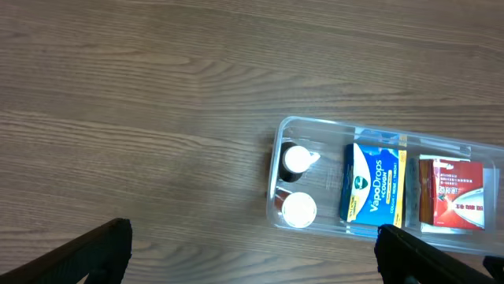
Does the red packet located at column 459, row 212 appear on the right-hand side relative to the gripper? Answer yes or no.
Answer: yes
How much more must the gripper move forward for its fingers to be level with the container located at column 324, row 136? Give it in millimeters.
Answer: The axial distance from the jaws to the container located at column 324, row 136 is 258 mm.
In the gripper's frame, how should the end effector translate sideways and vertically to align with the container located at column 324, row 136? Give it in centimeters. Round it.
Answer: To center the container located at column 324, row 136 on the tool axis, the gripper moves 10 cm to the right and 8 cm down.
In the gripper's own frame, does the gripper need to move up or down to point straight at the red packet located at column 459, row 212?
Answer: For pointing at the red packet located at column 459, row 212, the required vertical shift in the gripper's own frame is down.
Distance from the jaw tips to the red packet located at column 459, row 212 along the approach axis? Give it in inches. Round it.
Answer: Measured along the approach axis, the fingertips are short of the red packet located at column 459, row 212 by 7 in.
